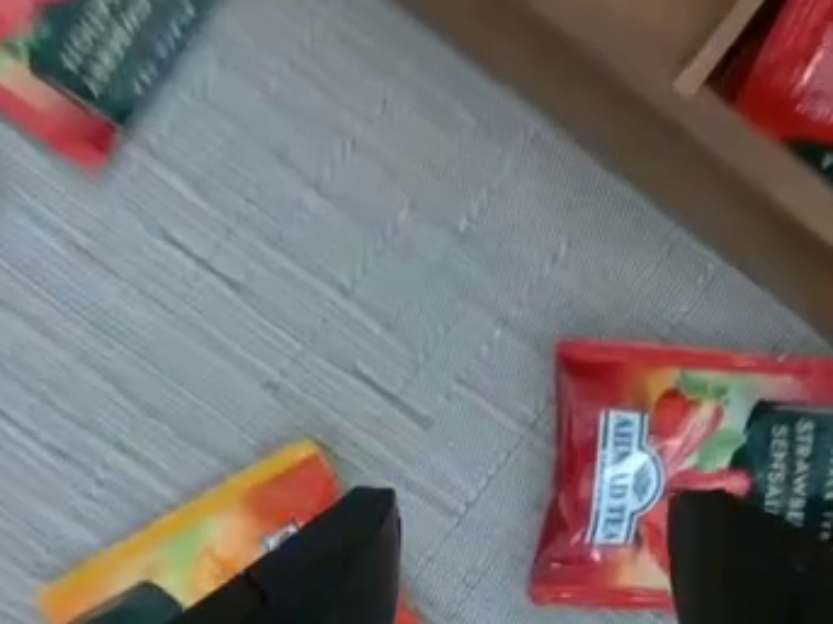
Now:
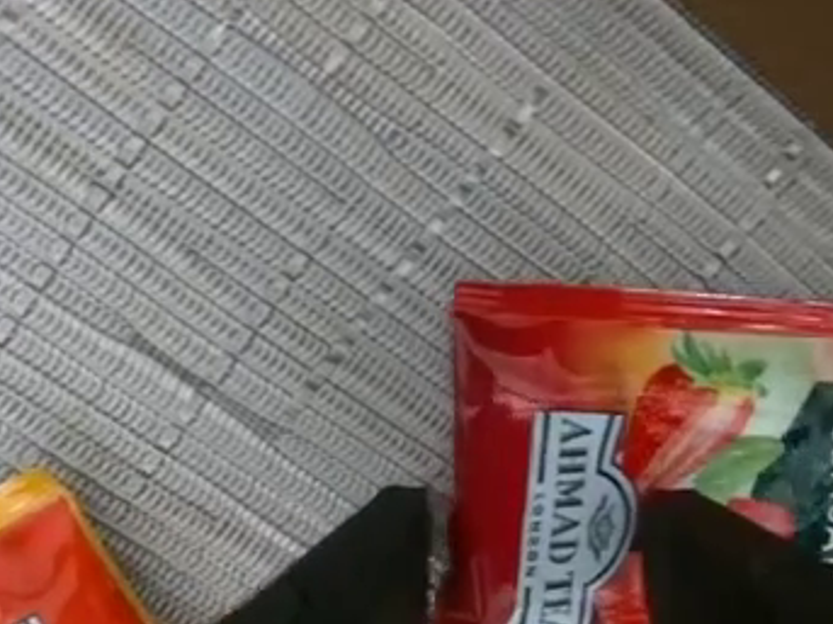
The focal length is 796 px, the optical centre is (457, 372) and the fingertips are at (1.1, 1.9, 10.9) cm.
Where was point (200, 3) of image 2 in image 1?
[394, 200]
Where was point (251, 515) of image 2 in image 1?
[412, 469]
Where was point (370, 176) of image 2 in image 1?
[480, 284]
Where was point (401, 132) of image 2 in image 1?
[496, 262]
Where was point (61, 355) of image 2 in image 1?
[316, 380]
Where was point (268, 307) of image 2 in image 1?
[426, 353]
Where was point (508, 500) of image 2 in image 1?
[586, 459]
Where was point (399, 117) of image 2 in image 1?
[495, 254]
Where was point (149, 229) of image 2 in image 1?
[365, 313]
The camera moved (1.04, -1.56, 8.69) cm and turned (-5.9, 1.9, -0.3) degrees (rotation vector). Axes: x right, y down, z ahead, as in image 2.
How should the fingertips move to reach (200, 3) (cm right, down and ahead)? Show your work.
Match in image 1: (394, 200)
Lens distortion: small
Without the rotation = (394, 200) rotated by (5.9, -1.9, 0.3) degrees = (366, 111)
Shift in x = 366 - 200 = 166 px
Pixels from centre = 366 - 457 = -91 px
Depth = (focal length × move right - pixels from centre × move ahead) / shift = (796 × 1.04 - (-91) × 8.69) / 166 = (827.84 - (-790.79)) / 166 = 1618.63 / 166 = 9.8 cm
Right of the camera = (x - centre x) × depth / focal length = (200 - 457) × 9.8 / 796 = -3.2 cm
Down from the camera = (y - centre y) × depth / focal length = (3 - 372) × 9.8 / 796 = -4.5 cm
From the fingertips = (right, down, depth) - fingertips = (-3.2, -4.5, 9.8) - (1.1, 1.9, 10.9) = (-4.3, -6.4, -1.1) cm
Would closing now pinch that exact spot? no
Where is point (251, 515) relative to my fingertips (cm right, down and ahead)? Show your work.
Match in image 1: (412, 469)
Lens distortion: small
Without the rotation = (412, 469) rotated by (5.9, -1.9, 0.3) degrees = (386, 386)
Shift in x = 386 - 251 = 135 px
Pixels from centre = 386 - 457 = -71 px
Depth = (focal length × move right - pixels from centre × move ahead) / shift = (796 × 1.04 - (-71) × 8.69) / 135 = (827.84 - (-616.99)) / 135 = 1444.83 / 135 = 10.7 cm
Right of the camera = (x - centre x) × depth / focal length = (251 - 457) × 10.7 / 796 = -2.8 cm
Down from the camera = (y - centre y) × depth / focal length = (515 - 372) × 10.7 / 796 = 1.9 cm
From the fingertips = (right, down, depth) - fingertips = (-2.8, 1.9, 10.7) - (1.1, 1.9, 10.9) = (-3.9, 0.0, -0.2) cm
Would closing now pinch that exact spot? maybe
